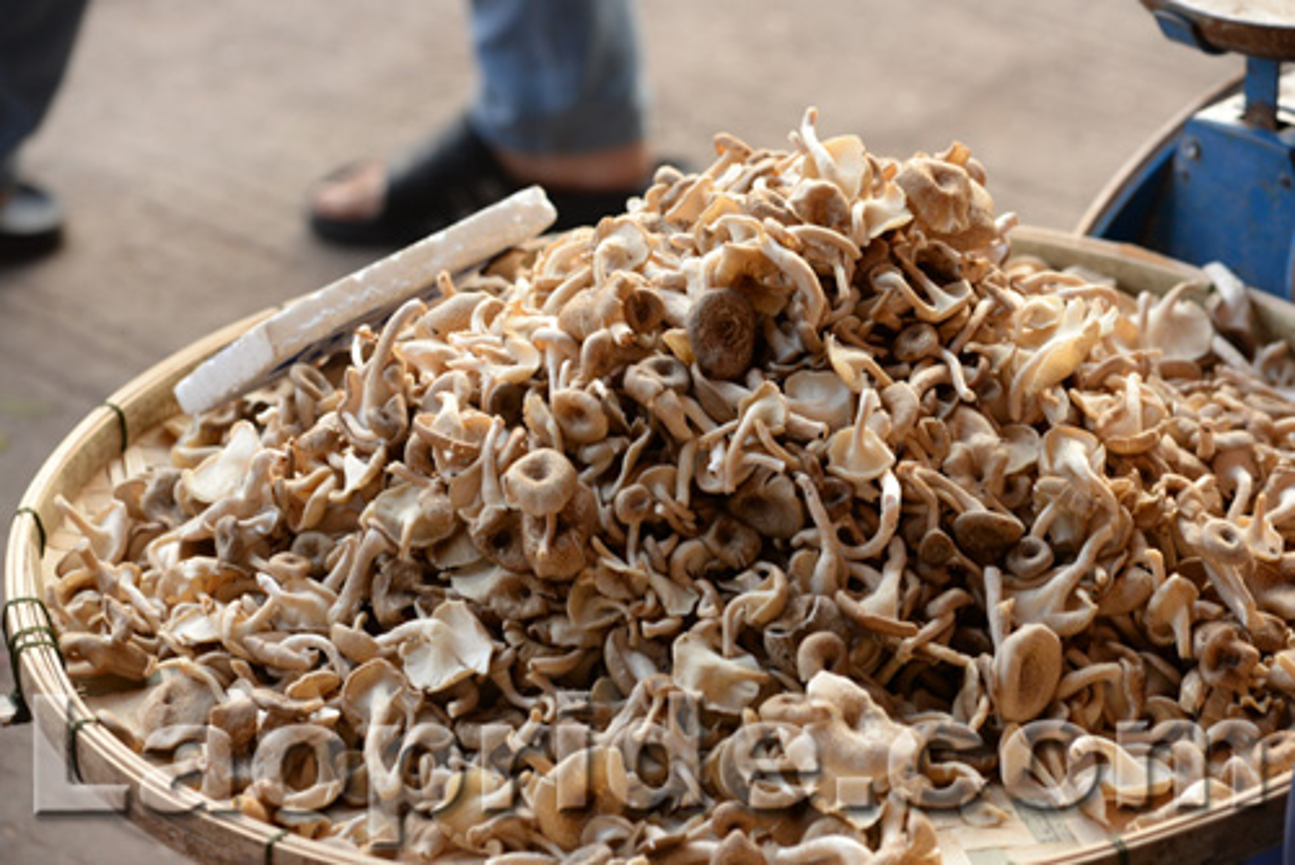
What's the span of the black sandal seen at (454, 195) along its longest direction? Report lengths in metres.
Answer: ~0.25 metres
